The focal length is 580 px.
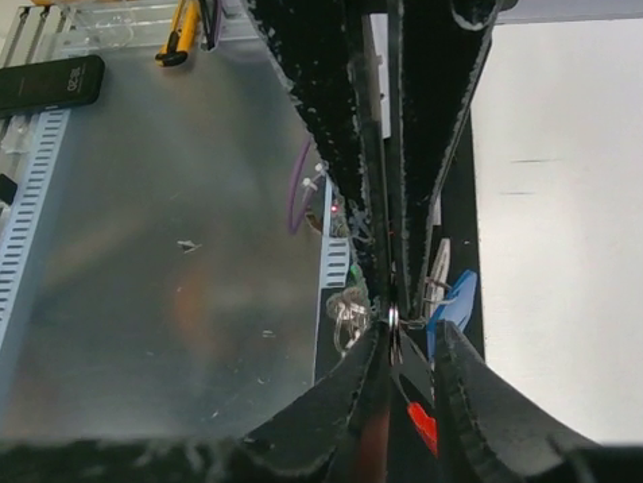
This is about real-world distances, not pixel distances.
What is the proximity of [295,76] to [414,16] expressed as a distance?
24 mm

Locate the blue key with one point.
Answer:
[458,298]

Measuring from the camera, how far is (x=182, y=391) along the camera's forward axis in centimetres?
59.6

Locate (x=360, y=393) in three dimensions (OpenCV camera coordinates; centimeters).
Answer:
(0.7, 2.5, 9.4)

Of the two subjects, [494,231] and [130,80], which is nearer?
[494,231]

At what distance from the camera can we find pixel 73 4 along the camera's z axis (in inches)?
34.51

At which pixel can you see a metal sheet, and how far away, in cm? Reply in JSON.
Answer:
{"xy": [154, 270], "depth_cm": 66.5}

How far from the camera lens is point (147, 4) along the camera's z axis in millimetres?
848

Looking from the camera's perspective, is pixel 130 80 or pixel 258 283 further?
pixel 130 80

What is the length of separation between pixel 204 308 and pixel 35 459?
0.607 metres

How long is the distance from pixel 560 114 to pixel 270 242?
0.359m

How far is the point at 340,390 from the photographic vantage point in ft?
0.314

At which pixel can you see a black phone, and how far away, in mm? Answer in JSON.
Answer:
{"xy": [43, 84], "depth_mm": 811}

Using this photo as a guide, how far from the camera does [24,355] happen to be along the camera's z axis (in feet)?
2.150

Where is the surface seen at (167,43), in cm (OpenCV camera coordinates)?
(-19.1, -25.2, 79.1)

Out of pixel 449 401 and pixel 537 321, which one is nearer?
pixel 449 401

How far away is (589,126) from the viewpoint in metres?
0.625

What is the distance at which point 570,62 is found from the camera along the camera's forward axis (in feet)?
2.196

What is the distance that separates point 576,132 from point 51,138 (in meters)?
0.634

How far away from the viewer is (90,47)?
84.2cm
